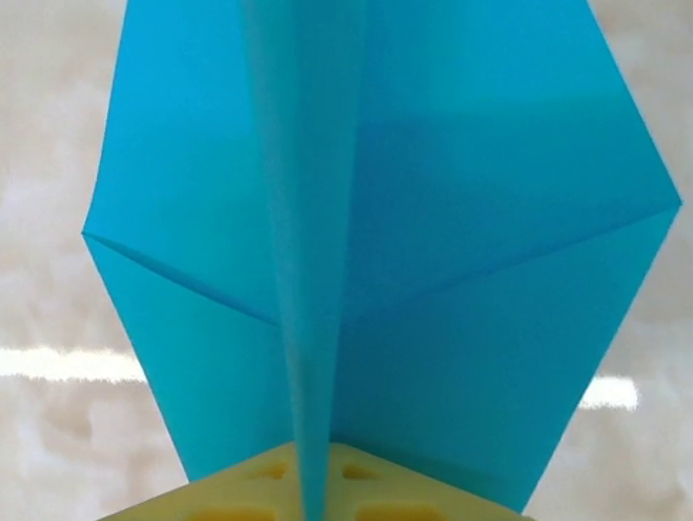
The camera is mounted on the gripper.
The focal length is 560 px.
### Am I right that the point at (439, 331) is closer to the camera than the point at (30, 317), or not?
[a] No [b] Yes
[b]

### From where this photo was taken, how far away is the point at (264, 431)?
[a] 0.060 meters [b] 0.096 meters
[b]

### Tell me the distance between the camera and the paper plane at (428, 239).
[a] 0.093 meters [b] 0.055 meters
[a]

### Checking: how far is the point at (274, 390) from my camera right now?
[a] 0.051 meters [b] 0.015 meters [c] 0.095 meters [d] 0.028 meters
[c]

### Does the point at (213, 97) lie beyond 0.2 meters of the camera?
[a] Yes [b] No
[b]

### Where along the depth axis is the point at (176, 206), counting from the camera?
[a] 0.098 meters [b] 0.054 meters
[a]

